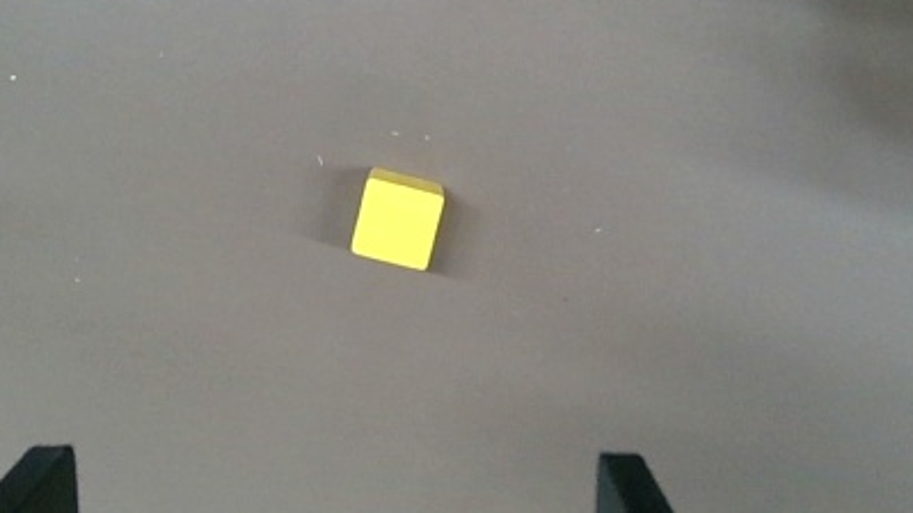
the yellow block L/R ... right
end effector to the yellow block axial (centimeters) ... 39.0
